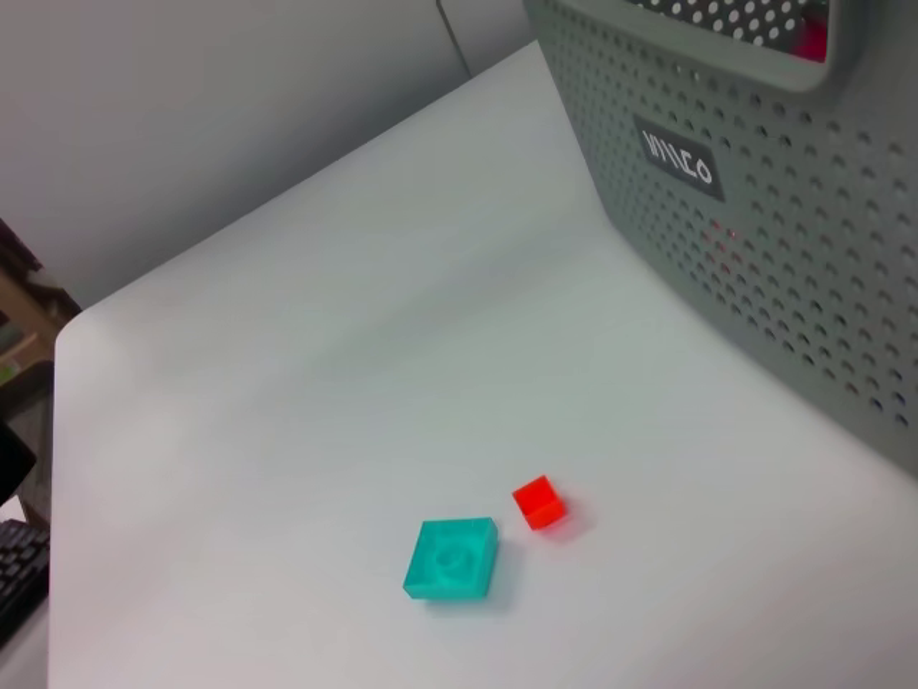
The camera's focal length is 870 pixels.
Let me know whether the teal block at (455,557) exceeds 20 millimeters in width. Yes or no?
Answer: Yes
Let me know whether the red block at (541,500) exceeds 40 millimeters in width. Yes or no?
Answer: No
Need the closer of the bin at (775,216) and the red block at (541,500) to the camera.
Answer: The bin
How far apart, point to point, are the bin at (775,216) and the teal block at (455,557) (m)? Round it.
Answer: About 0.17 meters
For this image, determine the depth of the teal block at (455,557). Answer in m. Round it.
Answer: About 0.34 meters
